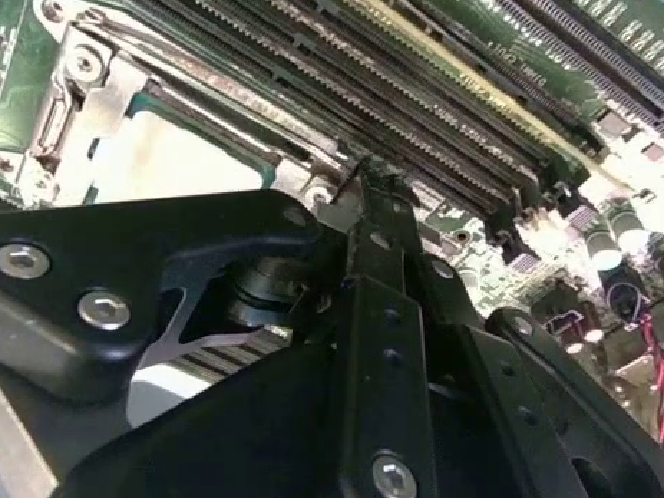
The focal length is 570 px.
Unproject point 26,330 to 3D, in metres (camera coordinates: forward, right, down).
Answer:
(0.065, -0.035, 0.009)

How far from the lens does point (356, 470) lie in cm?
6.2

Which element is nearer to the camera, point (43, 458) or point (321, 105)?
point (43, 458)

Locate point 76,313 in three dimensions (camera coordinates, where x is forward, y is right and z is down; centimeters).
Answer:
(6.8, -3.0, 0.8)

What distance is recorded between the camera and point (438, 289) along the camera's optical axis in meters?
0.116

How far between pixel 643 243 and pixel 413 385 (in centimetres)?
11.0

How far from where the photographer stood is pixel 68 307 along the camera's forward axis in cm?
6.8

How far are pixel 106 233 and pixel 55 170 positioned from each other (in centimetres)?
9.6

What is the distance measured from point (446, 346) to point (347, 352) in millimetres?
27

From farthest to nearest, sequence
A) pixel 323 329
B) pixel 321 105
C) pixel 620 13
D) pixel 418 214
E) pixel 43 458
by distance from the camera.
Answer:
pixel 418 214
pixel 321 105
pixel 620 13
pixel 323 329
pixel 43 458

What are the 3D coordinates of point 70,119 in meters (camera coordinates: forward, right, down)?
(0.152, -0.070, -0.035)

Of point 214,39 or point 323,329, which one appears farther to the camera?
point 214,39

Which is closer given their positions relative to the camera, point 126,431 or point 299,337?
point 126,431

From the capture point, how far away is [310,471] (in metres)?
0.067

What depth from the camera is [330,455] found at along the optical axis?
66 mm

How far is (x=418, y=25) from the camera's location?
0.130 m

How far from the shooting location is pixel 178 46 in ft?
0.456

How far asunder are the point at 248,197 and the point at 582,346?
139 millimetres

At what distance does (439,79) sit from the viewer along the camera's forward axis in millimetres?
137

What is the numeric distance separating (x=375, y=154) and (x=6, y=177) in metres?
0.114

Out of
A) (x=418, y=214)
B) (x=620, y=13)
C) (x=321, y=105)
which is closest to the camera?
(x=620, y=13)

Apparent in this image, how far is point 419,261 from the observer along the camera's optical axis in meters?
0.125

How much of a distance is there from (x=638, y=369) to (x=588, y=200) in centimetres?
7.2
